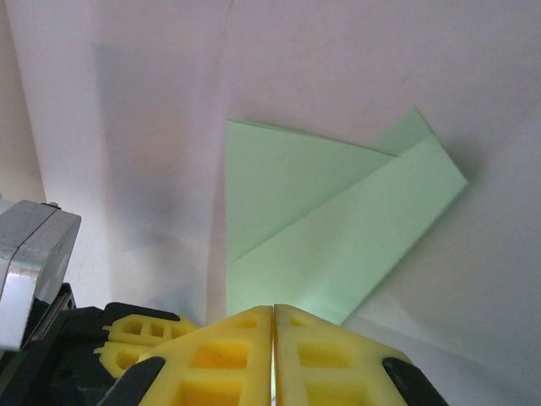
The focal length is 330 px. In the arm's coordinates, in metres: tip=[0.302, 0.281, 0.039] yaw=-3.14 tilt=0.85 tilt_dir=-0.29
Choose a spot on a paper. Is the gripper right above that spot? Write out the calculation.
Paper: pixel (325, 213)
Where the gripper would land: (331, 290)
Error right in the picture ≈ -0.003 m
Error up in the picture ≈ 0.026 m
Picture right, in the arm's axes = (cos(yaw), sin(yaw)) = (cos(-3.14), sin(-3.14)) = (-1.000, -0.002)
Picture up, in the arm's axes = (-sin(yaw), cos(yaw)) = (0.002, -1.000)
Move = error right × picture right + error up × picture up = -0.003 × (-1.000, -0.002) + 0.026 × (0.002, -1.000) = (0.003, -0.026) m
Target = tip + move = (0.302, 0.281) + (0.003, -0.026) = (0.305, 0.255) m
Length of the move = √(0.003² + (-0.026)²) = 0.026 m
Lined up (within 0.02 m)? 0.026 ≥ 0.02, so no
